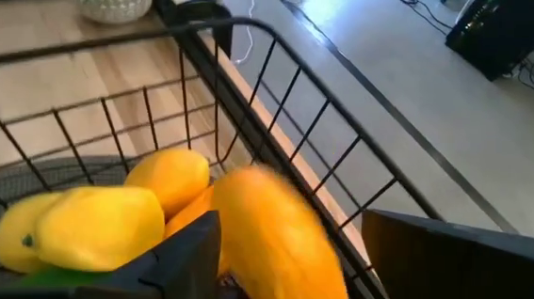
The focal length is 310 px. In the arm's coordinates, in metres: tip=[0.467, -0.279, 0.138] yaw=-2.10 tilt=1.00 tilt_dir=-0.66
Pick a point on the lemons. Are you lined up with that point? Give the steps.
Lemons: pixel (99, 226)
Where the gripper would land, going straight down: (276, 253)
Offset right in the picture ~ -0.085 m
Offset up in the picture ~ 0.018 m
Picture right, in the arm's axes = (cos(yaw), sin(yaw)) = (cos(-2.10), sin(-2.10)) = (-0.505, -0.863)
Picture up, in the arm's axes = (-sin(yaw), cos(yaw)) = (0.863, -0.505)
Move = offset right * picture right + offset up * picture up = -0.085 * (-0.505, -0.863) + 0.018 * (0.863, -0.505) = (0.058, 0.064) m
Target = tip + move = (0.467, -0.279) + (0.058, 0.064) = (0.525, -0.215) m
Distance to move = sqrt(0.058**2 + 0.064**2) = 0.086 m
Lined up (within 0.02 m)? 0.086 >= 0.02, so no
